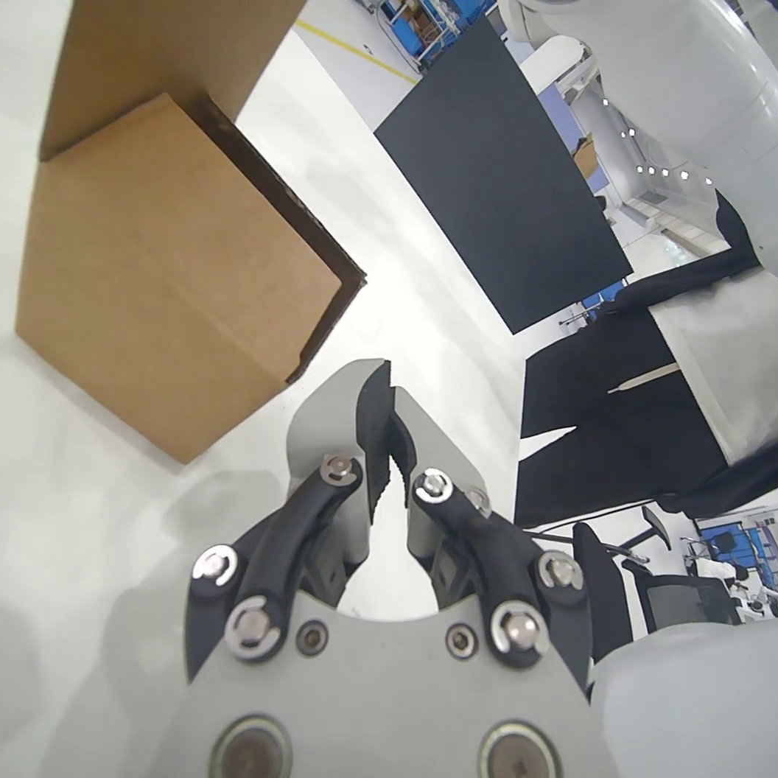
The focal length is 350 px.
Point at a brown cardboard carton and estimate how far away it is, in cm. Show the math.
Location: (180, 284)
Opposite edges: (27, 230), (325, 230)
Size in pixels = 325 - 27 = 298 px
Actual size ≈ 8.2 cm
Depth = focal length · actual size / size in pixels = 350 · 8.2 / 298 = 9.6 cm
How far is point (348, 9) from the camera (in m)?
3.724
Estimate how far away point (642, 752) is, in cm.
22.6
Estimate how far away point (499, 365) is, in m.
0.469
